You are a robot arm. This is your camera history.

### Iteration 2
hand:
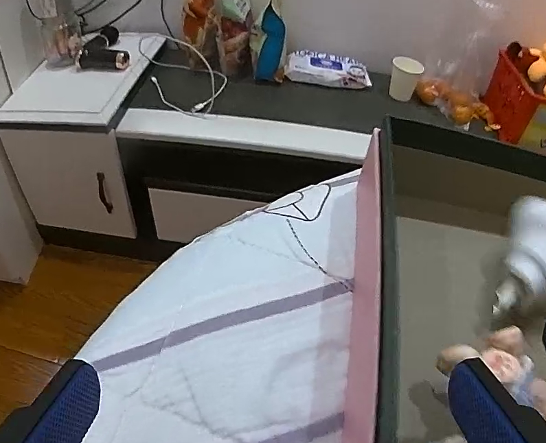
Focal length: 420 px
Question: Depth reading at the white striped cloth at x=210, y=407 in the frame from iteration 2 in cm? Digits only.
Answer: 16.7


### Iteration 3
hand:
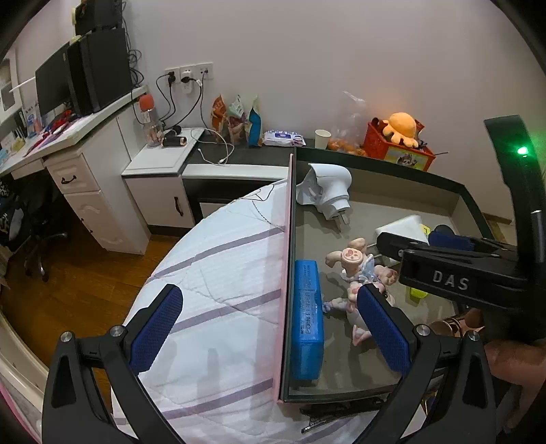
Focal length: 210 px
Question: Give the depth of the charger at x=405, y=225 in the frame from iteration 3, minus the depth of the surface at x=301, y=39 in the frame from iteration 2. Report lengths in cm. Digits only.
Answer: -77.4

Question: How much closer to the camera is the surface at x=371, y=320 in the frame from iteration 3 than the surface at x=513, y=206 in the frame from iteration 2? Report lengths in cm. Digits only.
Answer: 14.9

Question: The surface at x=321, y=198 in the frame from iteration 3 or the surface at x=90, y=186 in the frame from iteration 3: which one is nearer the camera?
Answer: surface at x=321, y=198 in the frame from iteration 3

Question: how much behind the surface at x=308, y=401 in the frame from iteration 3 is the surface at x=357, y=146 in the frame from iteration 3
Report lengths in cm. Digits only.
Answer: 88.2

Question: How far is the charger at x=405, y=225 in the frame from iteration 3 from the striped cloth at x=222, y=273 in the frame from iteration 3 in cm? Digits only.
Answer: 19.9

